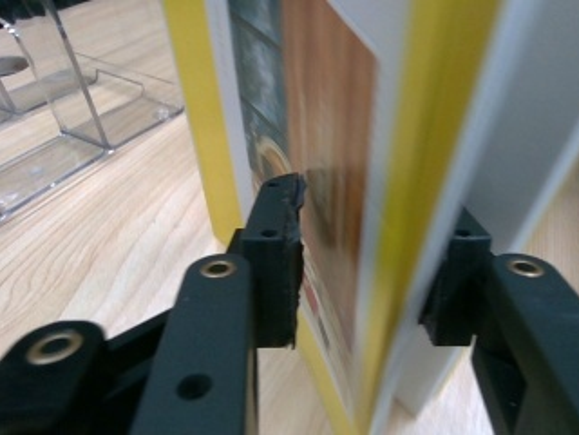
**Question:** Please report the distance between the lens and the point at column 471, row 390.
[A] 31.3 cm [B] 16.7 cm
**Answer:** [B]

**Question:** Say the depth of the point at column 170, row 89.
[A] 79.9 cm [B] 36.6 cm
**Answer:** [B]

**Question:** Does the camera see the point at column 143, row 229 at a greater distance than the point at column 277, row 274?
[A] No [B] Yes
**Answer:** [B]

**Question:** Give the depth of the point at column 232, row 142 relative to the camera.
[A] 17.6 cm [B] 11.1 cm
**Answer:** [A]

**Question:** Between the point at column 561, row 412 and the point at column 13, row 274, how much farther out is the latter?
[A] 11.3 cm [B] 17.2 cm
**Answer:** [B]

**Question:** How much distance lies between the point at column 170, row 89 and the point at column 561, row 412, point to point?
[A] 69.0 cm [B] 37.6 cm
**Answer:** [B]

